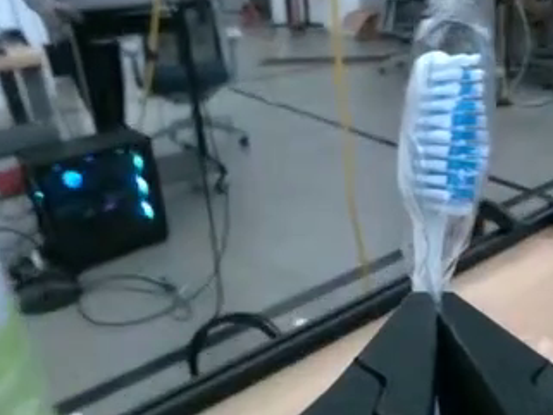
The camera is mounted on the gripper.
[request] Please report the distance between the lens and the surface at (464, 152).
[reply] Maybe 0.100 m.
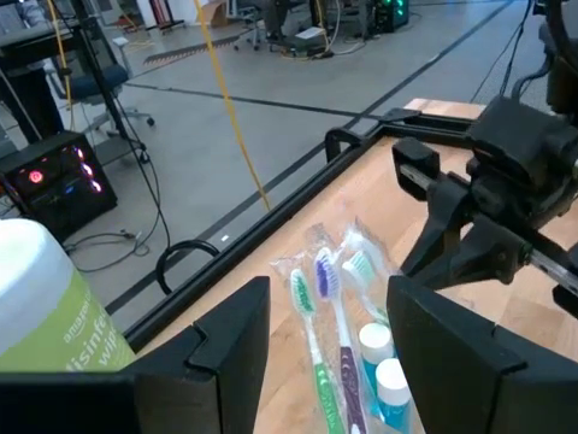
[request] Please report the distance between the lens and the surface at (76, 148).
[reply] Maybe 2.248 m.
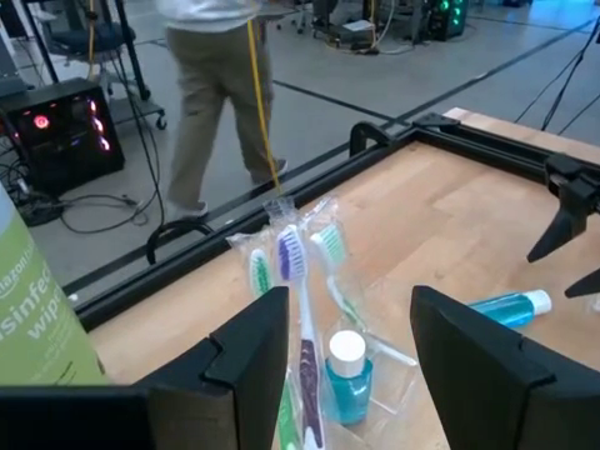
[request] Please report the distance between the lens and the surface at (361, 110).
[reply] Maybe 2.978 m.
